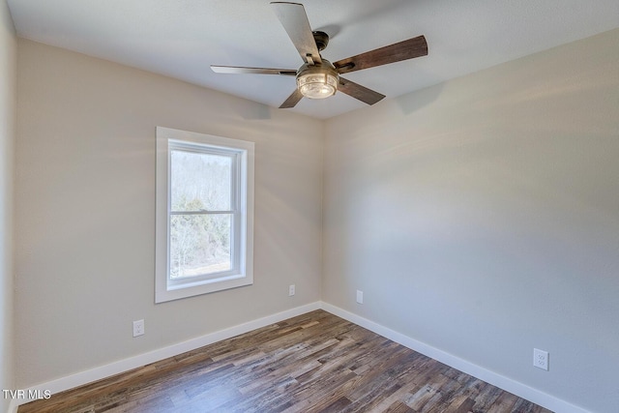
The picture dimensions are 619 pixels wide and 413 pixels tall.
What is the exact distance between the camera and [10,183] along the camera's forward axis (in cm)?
174

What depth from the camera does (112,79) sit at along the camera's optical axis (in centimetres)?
222

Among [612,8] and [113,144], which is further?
[113,144]

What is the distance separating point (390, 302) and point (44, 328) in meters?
2.84

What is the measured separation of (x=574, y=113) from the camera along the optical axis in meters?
1.88

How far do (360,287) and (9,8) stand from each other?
3.47 metres

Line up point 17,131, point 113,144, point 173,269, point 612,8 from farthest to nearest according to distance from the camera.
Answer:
point 173,269
point 113,144
point 17,131
point 612,8

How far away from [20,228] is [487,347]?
3.47 meters

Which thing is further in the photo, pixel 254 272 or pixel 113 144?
pixel 254 272

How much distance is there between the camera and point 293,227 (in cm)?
342

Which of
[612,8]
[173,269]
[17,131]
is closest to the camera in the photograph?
[612,8]

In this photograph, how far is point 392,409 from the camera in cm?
193

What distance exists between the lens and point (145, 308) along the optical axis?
7.86ft

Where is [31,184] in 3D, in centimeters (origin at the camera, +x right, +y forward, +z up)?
(-187, 192, 15)

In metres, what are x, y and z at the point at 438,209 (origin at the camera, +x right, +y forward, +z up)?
(1.16, 2.57, -0.03)

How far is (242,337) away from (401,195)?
7.06 feet

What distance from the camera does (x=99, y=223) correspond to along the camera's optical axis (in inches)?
85.6

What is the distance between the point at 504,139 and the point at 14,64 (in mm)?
3389

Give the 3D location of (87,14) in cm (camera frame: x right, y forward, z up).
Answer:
(-130, 167, 113)

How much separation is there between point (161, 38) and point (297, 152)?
1.82 metres

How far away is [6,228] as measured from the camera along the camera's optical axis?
163cm

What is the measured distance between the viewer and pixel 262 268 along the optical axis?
316cm

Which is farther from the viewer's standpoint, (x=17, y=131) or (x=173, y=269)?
(x=173, y=269)
